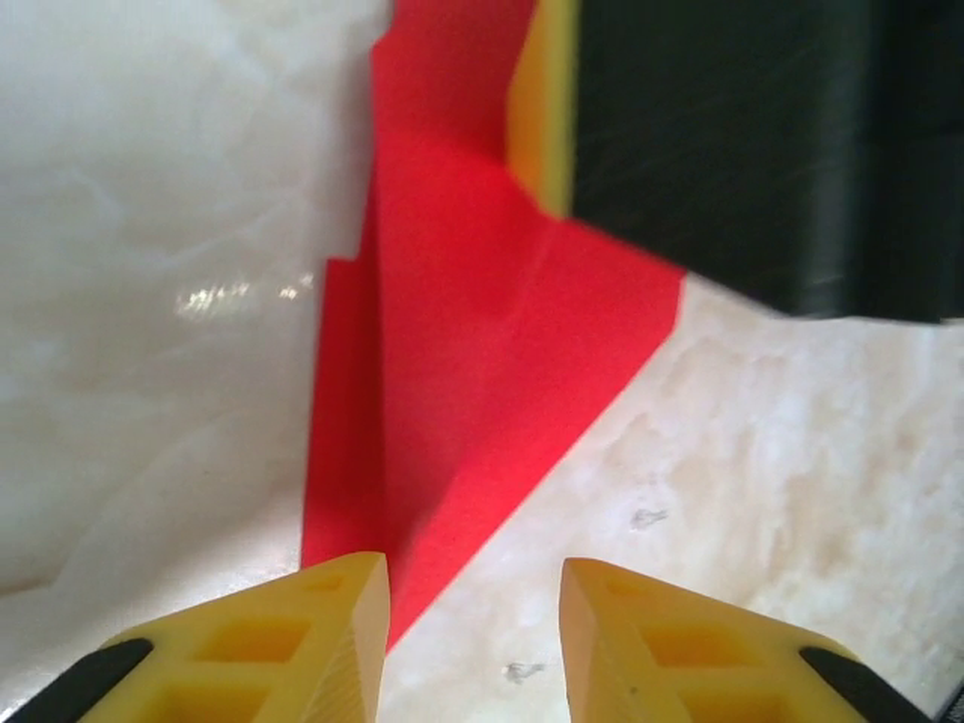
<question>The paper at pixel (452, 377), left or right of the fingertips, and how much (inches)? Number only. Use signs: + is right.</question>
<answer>-0.2</answer>
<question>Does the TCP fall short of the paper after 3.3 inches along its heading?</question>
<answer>no</answer>
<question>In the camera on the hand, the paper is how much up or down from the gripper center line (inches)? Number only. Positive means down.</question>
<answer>-0.6</answer>
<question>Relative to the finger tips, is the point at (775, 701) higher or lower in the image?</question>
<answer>lower</answer>
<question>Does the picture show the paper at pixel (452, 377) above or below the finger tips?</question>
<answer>above</answer>
